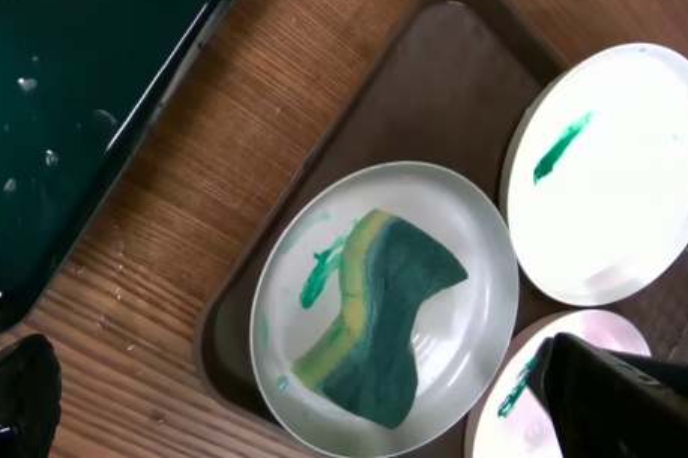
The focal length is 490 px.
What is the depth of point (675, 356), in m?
0.423
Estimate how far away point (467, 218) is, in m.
0.320
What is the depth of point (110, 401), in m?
0.259
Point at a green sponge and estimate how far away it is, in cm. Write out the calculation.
Pixel: (400, 268)
Endpoints: (342, 407), (418, 229)
Apparent size = √((418 − 342)² + (407 − 229)²) = 194 px
Real size ≈ 12.0 cm
Depth = focal length × real size ÷ apparent size = 490 × 12.0 ÷ 194 = 30.3 cm
